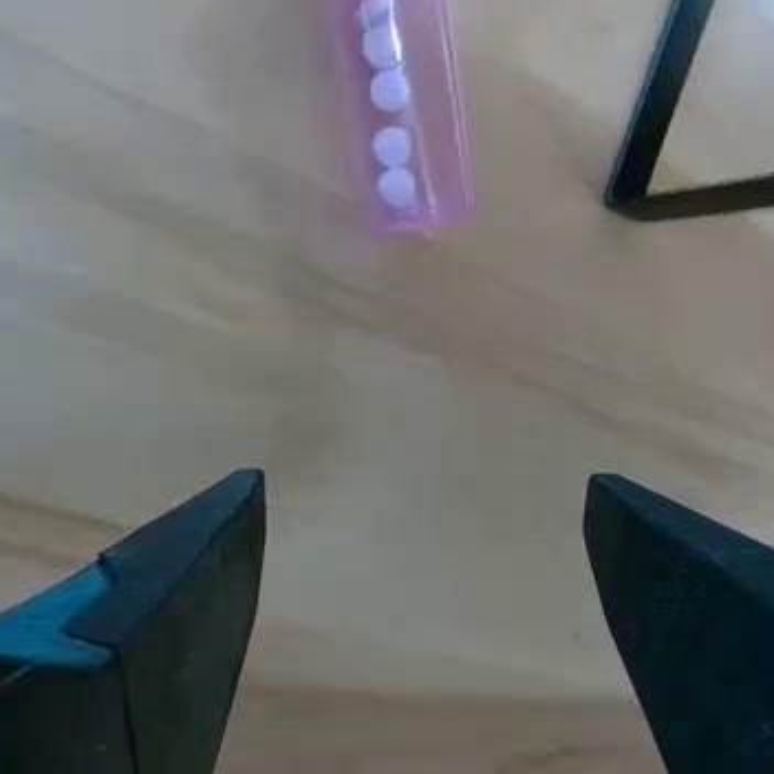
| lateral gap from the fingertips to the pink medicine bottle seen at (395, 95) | 6 millimetres to the left. |
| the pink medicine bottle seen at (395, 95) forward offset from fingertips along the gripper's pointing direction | 67 millimetres. |
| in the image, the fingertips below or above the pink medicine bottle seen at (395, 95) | Below. |
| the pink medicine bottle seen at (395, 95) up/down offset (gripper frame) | 61 millimetres up. |
